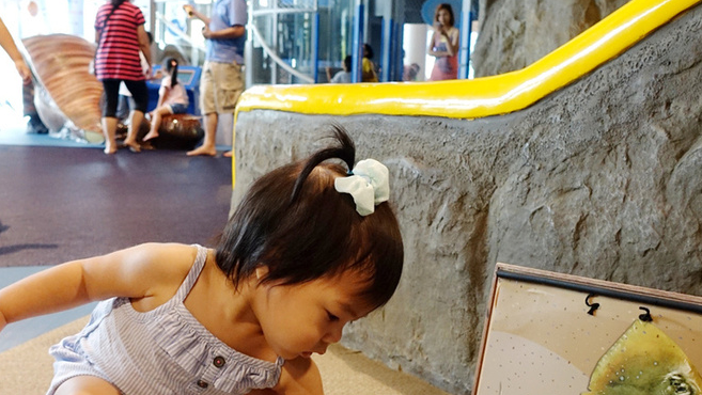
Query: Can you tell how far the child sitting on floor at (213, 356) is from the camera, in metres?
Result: It's roughly 1.243 metres from the lens.
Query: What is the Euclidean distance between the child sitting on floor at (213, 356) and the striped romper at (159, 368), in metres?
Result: They're about 0.069 metres apart.
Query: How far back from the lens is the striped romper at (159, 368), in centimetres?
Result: 124.6 centimetres.
